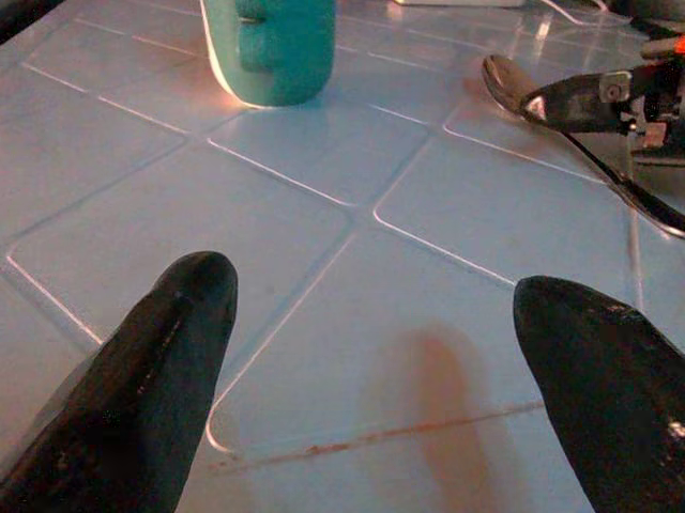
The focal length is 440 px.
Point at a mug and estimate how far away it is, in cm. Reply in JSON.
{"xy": [271, 48], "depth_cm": 22.5}
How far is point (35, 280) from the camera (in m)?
0.148
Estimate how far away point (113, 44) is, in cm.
37.3
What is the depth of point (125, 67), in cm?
32.3
